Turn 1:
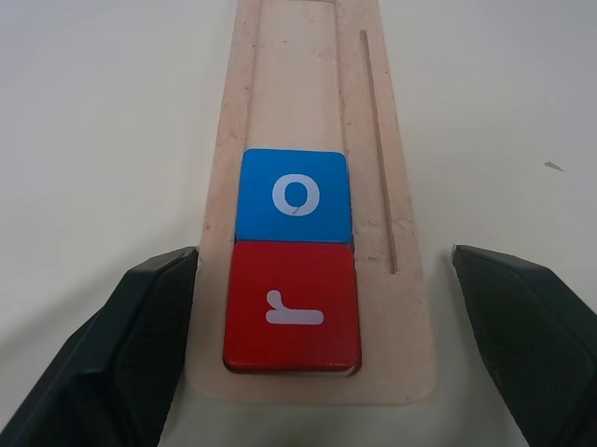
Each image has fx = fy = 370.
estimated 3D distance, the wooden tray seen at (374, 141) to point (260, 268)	2 in
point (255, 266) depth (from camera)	4 in
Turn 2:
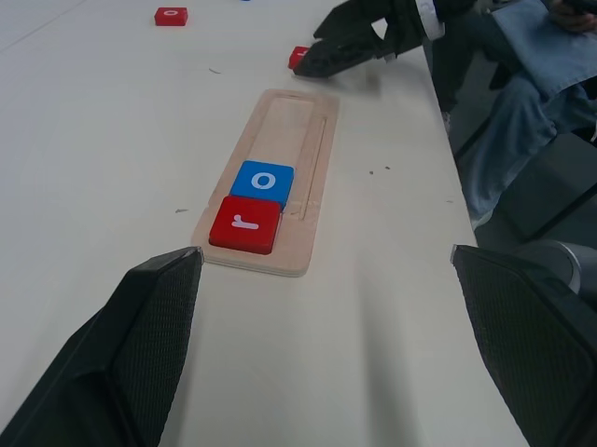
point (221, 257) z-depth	8 in
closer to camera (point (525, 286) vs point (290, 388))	point (525, 286)
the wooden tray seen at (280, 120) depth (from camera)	11 in
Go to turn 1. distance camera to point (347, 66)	5 in
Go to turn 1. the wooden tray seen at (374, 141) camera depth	5 in
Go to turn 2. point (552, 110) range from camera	36 in
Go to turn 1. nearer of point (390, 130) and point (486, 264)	point (486, 264)
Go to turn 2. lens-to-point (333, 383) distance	6 in
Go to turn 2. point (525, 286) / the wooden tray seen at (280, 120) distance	9 in
